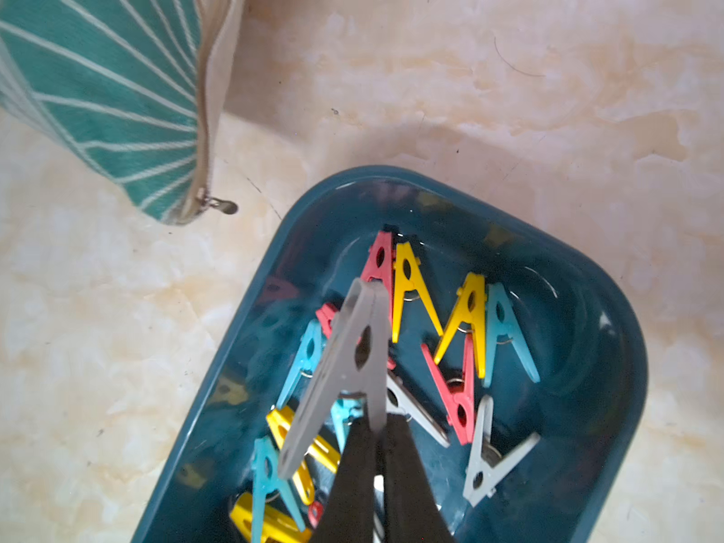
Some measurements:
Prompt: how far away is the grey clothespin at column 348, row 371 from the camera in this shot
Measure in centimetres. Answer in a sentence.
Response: The grey clothespin at column 348, row 371 lies at roughly 9.2 centimeters from the camera.

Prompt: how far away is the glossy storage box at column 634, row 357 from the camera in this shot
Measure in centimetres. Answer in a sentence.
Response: The glossy storage box at column 634, row 357 lies at roughly 11.8 centimeters from the camera.

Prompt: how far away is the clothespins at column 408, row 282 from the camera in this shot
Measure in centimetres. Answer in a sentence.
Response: The clothespins at column 408, row 282 lies at roughly 18.6 centimeters from the camera.

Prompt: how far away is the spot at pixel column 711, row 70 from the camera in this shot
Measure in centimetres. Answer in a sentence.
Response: The spot at pixel column 711, row 70 lies at roughly 17.8 centimeters from the camera.

